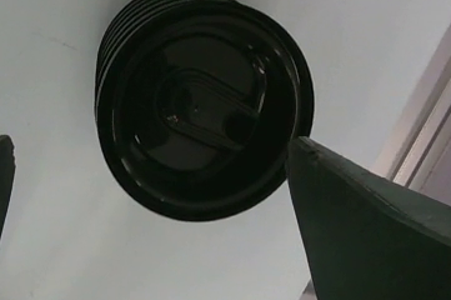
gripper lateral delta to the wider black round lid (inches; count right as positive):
1
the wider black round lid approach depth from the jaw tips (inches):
2
